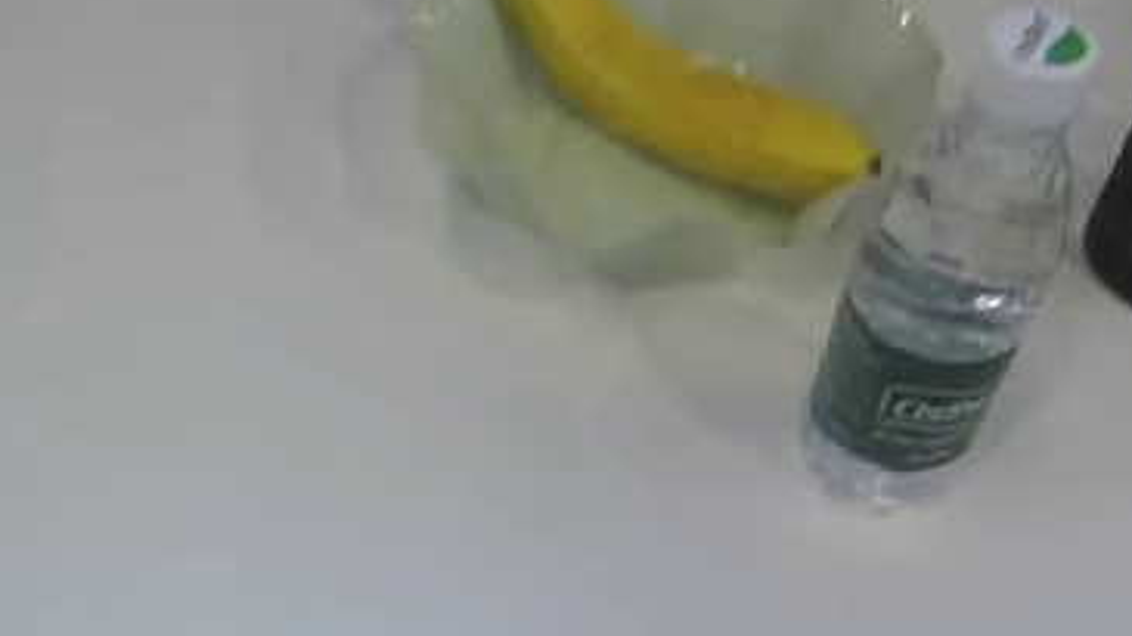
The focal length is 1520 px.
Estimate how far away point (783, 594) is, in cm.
53.6
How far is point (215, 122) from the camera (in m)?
0.685
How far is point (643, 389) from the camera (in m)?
0.593
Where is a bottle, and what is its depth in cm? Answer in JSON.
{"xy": [947, 302], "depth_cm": 47.1}
